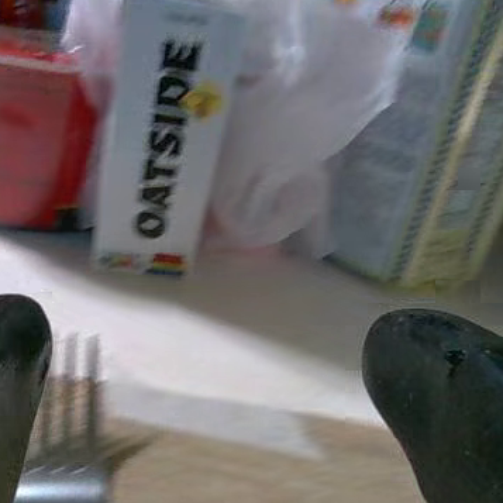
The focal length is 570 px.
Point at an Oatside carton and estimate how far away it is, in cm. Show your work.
Pixel: (182, 41)
Edge pixels: (106, 124), (220, 139)
Apparent size = √((220 − 106)² + (139 − 124)²) = 115 px
True size ≈ 4.6 cm
Distance from the camera = focal length × true size ÷ apparent size = 570 × 4.6 ÷ 115 = 22.8 cm
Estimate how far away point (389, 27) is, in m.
0.237
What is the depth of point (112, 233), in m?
0.251
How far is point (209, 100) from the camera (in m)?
0.220
